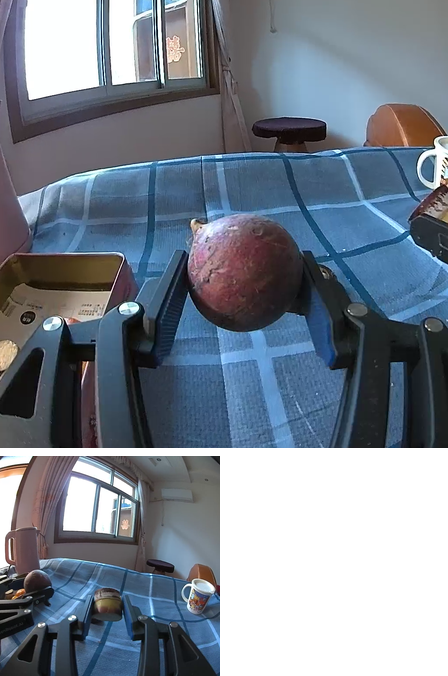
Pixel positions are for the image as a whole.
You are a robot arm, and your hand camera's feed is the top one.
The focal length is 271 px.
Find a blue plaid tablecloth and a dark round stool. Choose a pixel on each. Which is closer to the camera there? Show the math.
Blue plaid tablecloth: pixel (261, 192), depth ≈ 38.6 cm
Dark round stool: pixel (289, 128), depth ≈ 206.0 cm
Compare the depths: 38.6 < 206.0
Closer to the camera: blue plaid tablecloth
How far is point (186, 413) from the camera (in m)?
0.123
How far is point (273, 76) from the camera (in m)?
2.459
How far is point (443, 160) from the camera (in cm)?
33.9
